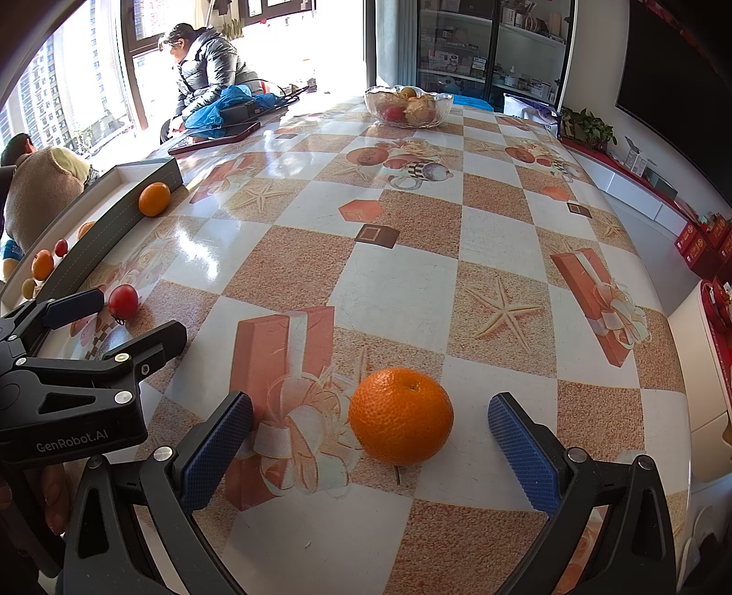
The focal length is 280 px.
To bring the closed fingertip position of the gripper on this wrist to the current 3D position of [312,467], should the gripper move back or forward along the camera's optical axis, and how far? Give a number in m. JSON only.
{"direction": "back", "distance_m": 0.032}

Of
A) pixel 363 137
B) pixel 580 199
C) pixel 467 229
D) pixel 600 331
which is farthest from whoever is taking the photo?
pixel 363 137

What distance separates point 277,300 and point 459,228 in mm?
128

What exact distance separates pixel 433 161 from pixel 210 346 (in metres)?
0.255

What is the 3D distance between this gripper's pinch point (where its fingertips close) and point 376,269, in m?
0.067

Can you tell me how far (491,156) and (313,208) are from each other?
8.77 inches

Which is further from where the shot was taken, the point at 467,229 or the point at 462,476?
the point at 467,229

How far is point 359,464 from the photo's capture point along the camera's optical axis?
98mm

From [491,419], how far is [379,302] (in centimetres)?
7.9

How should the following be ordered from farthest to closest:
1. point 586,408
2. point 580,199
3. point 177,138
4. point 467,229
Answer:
point 177,138 → point 580,199 → point 467,229 → point 586,408

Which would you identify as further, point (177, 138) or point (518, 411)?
point (177, 138)

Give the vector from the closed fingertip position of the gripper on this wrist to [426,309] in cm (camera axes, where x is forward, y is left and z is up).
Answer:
(1.3, -2.8, 3.8)

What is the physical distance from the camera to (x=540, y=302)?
0.144 metres

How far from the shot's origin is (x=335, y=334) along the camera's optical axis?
0.437ft

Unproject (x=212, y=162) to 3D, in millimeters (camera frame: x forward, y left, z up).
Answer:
(276, 195, 186)

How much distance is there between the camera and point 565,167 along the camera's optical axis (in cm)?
26.6

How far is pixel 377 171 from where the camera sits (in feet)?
0.762

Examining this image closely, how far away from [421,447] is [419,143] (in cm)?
31.4

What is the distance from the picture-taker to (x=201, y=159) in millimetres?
291

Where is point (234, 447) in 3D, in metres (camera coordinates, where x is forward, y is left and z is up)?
(0.088, 0.050, -0.050)

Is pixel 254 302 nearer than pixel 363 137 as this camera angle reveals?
Yes

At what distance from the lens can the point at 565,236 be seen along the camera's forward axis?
183mm

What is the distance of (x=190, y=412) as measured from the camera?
0.351ft

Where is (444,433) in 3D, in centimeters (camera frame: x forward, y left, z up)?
(8.3, -2.4, -3.9)

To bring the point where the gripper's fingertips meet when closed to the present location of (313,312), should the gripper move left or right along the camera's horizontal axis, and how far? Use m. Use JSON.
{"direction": "left", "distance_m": 0.029}

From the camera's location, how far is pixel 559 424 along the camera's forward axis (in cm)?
10.3

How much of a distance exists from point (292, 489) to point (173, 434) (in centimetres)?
6.3
